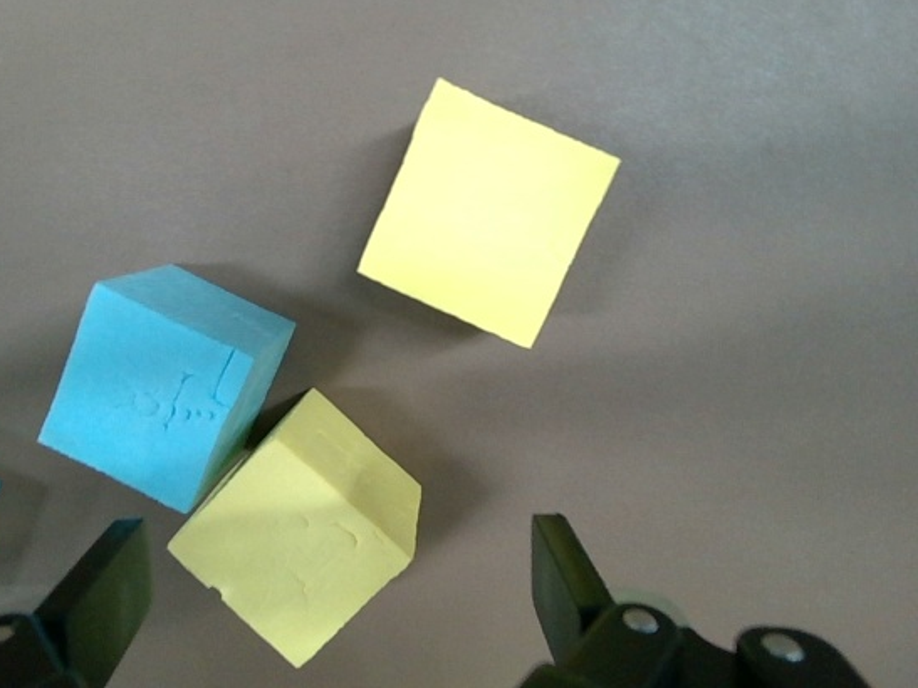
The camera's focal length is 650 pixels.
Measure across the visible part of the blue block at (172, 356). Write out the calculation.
Physical span ≈ 8.1 cm
Edges: (114, 479), (208, 282)
Span in the image = sqrt((208 - 114)^2 + (479 - 282)^2) = 218 px
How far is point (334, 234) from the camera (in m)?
0.26
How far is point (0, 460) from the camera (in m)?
0.29
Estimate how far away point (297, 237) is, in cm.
26.3
